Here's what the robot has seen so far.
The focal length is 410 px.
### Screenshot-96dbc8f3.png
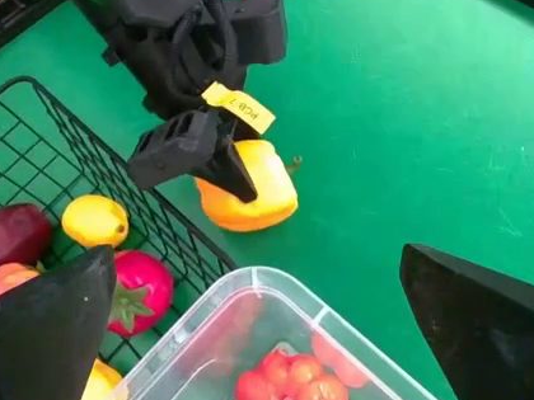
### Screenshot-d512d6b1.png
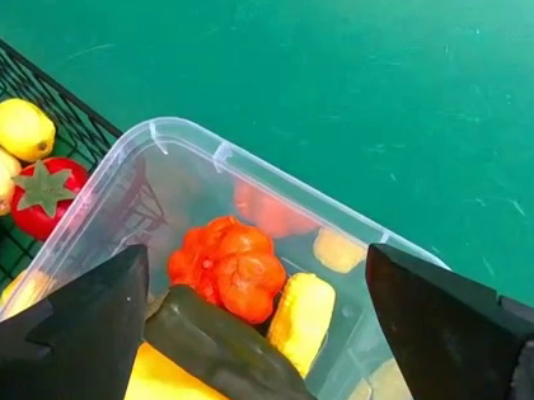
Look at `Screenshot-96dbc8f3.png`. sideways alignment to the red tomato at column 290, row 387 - Right by 31 mm
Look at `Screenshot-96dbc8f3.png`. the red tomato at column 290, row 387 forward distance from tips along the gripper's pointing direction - 112 mm
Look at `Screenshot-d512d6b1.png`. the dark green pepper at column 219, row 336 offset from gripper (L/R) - Left by 14 mm
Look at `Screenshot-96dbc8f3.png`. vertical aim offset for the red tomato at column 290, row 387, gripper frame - Down by 160 mm
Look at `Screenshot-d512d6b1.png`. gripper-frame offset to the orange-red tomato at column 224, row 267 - Left by 12 mm; down by 74 mm; forward by 121 mm
